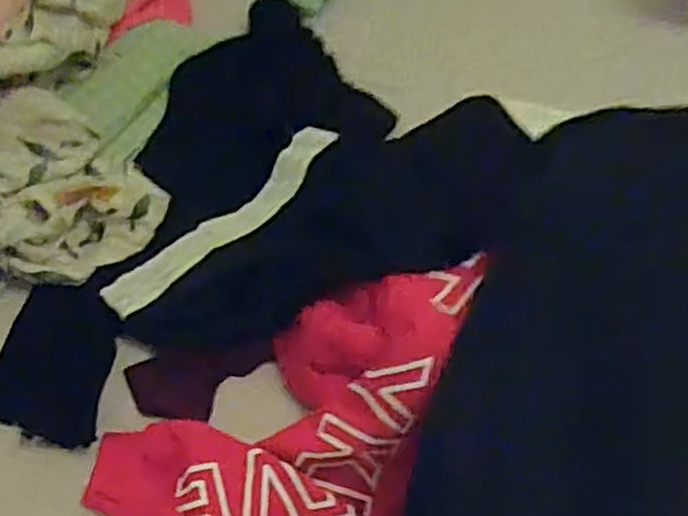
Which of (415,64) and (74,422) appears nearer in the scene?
(74,422)

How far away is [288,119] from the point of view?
35.48 inches

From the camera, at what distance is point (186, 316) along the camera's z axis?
689mm

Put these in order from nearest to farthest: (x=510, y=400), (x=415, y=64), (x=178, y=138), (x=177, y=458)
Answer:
(x=510, y=400), (x=177, y=458), (x=178, y=138), (x=415, y=64)

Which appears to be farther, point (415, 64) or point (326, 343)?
point (415, 64)

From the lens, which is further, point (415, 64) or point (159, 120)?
point (415, 64)

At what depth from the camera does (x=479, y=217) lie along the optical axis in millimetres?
698

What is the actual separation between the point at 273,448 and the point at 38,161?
0.395m

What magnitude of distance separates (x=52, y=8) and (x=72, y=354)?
1.254 ft

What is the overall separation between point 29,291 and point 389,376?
1.168 ft

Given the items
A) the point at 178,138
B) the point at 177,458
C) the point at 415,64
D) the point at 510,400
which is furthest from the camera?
the point at 415,64

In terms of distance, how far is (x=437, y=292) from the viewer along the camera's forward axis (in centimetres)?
63.6

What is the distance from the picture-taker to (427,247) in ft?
2.297

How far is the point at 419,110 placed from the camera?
915 millimetres

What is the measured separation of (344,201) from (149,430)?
0.276m

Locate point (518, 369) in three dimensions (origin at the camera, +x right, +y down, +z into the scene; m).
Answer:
(0.117, 0.082, 0.566)

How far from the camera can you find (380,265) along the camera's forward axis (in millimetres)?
702

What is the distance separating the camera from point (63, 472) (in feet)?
1.971

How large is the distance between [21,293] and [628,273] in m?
0.515

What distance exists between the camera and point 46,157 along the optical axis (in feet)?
2.491

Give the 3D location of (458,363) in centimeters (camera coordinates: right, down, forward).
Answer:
(7.8, 8.0, 57.7)

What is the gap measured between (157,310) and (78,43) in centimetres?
33.0

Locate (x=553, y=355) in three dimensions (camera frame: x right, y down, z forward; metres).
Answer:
(0.140, 0.072, 0.571)
